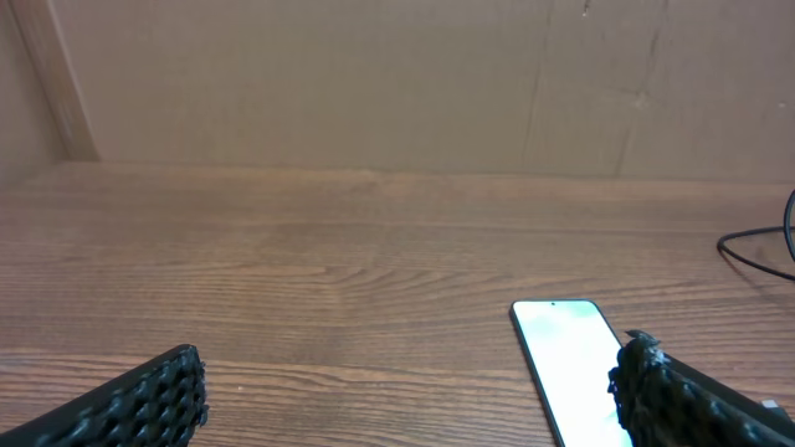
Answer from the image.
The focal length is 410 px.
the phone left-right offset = 5.3 in right
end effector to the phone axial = 7.0 in
